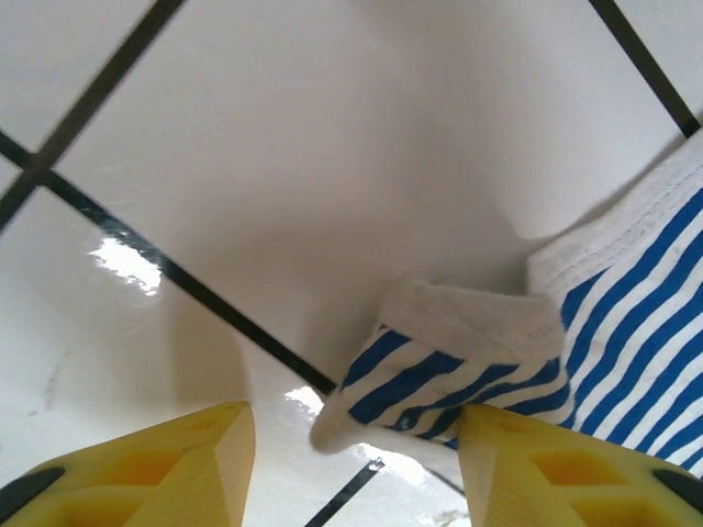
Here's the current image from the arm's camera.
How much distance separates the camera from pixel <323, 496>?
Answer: 0.110 metres.
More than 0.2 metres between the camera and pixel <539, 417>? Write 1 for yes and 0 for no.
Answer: 0
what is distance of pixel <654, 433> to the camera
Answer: 0.119 metres.
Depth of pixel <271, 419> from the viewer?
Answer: 0.102 metres.
